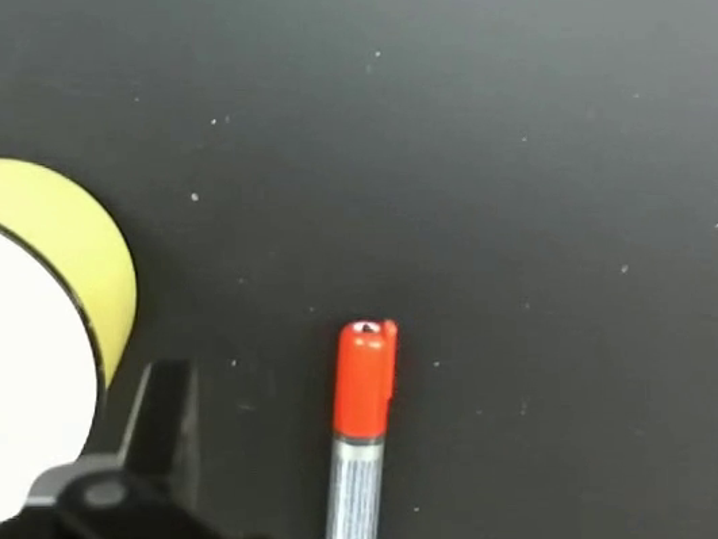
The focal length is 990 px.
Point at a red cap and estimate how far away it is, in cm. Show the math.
Pixel: (365, 337)
Endpoints: (362, 436), (369, 321)
Apparent span = √((369 − 362)² + (436 − 321)²) = 115 px
Physical span ≈ 3.9 cm
Depth = focal length × physical span / apparent span = 990 × 3.9 / 115 = 33.6 cm
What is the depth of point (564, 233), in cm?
33.0
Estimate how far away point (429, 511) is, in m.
0.363
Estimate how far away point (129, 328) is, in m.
0.331
